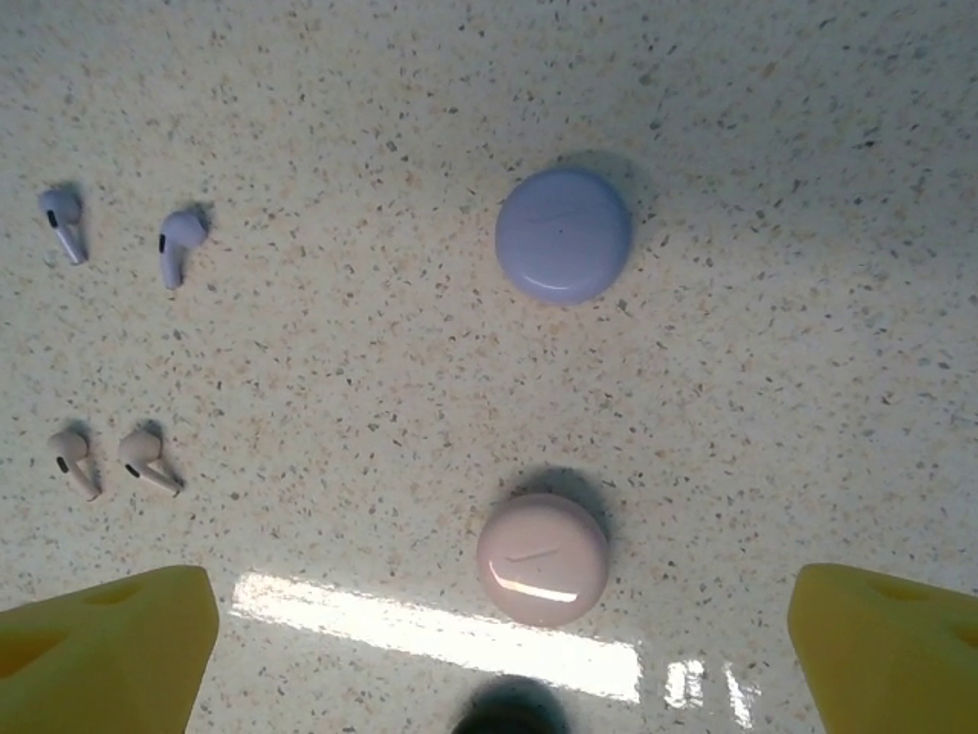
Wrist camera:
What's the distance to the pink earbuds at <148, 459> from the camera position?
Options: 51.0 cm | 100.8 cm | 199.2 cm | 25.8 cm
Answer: 25.8 cm
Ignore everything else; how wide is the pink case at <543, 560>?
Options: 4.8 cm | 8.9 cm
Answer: 4.8 cm
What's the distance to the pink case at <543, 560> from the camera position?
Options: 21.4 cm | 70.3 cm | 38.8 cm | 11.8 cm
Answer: 21.4 cm
